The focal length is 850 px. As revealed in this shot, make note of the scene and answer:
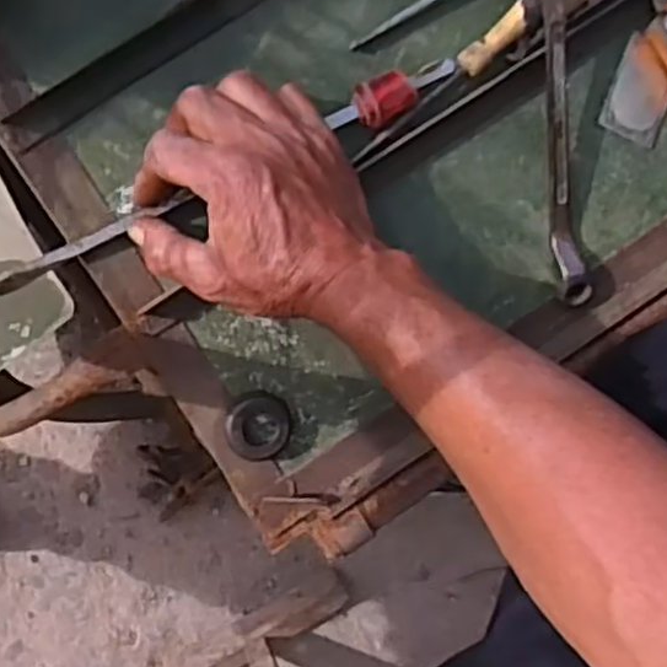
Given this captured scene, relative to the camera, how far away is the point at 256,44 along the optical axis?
0.470 metres

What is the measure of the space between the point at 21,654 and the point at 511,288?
542 mm

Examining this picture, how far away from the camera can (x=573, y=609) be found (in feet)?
1.079

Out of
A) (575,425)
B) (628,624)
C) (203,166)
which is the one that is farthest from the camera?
(203,166)

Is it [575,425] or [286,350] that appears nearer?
[575,425]

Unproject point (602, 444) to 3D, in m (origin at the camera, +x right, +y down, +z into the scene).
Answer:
(0.104, 0.043, 0.334)

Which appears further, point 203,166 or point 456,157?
point 456,157

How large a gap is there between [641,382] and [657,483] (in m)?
0.119

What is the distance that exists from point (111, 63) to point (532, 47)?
0.243 meters

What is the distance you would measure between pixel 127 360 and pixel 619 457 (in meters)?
0.287

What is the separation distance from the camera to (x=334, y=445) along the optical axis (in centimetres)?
51.1

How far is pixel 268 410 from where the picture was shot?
49.0 centimetres

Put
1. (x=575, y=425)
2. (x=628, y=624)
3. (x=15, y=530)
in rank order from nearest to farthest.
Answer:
1. (x=628, y=624)
2. (x=575, y=425)
3. (x=15, y=530)

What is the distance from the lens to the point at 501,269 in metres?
0.522

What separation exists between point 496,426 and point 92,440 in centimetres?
49.5

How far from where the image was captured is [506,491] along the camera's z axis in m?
0.349

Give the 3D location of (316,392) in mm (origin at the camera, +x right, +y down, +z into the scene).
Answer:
(-10, 35, 504)

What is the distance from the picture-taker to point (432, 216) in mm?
507

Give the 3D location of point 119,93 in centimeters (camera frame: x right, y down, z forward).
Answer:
(-11.5, -12.9, 45.2)

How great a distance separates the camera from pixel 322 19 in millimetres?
477

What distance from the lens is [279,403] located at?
19.54 inches

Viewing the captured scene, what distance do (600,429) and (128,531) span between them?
0.527m
